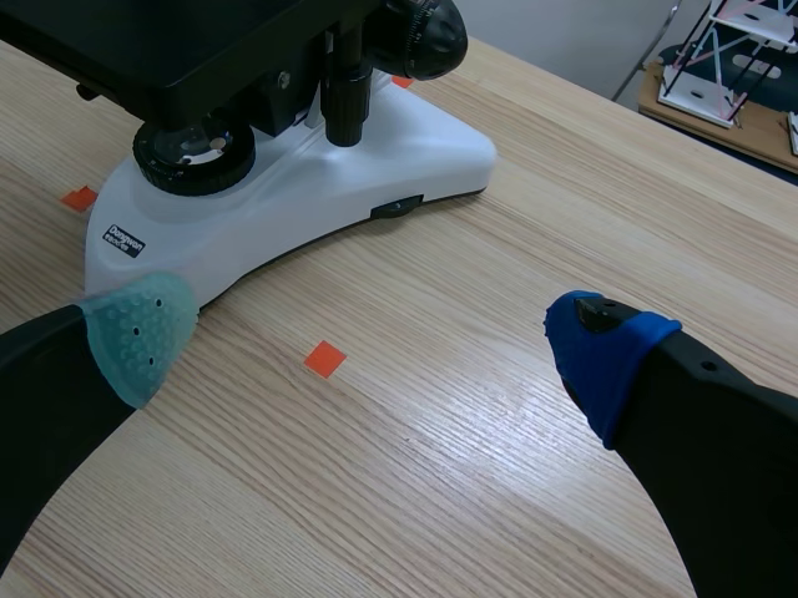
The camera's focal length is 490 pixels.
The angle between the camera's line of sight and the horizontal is 59°.
